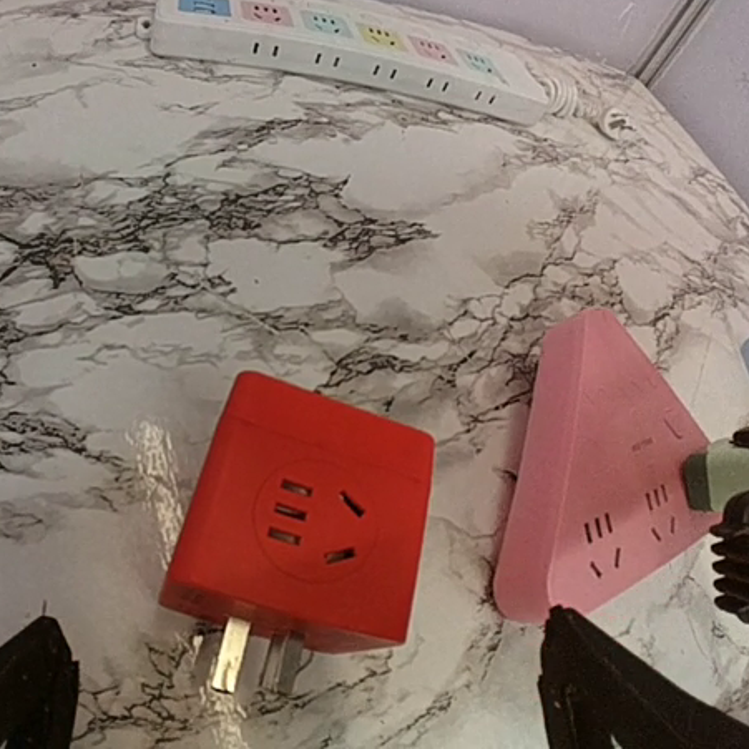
If this photo were rotated a quarter turn counterclockwise, would the pink triangular socket block at (x=598, y=467) end up above or below the red cube adapter? Format: JSON
Answer: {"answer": "above"}
To push the pink triangular socket block at (x=598, y=467) away from the red cube adapter, which side of the pink triangular socket block at (x=598, y=467) does my hand go on, right or left, from the camera's view? Format: JSON
Answer: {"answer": "left"}
A laser rangefinder at the camera fires one pulse that strikes both the pink triangular socket block at (x=598, y=467) and the red cube adapter. Does the reflection off the pink triangular socket block at (x=598, y=467) come back earlier? Format: JSON
Answer: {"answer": "no"}
Flicking between left and right images of a stereo camera here, which would appear to jump less: the red cube adapter or the long power strip? Format: JSON
Answer: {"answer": "the long power strip"}
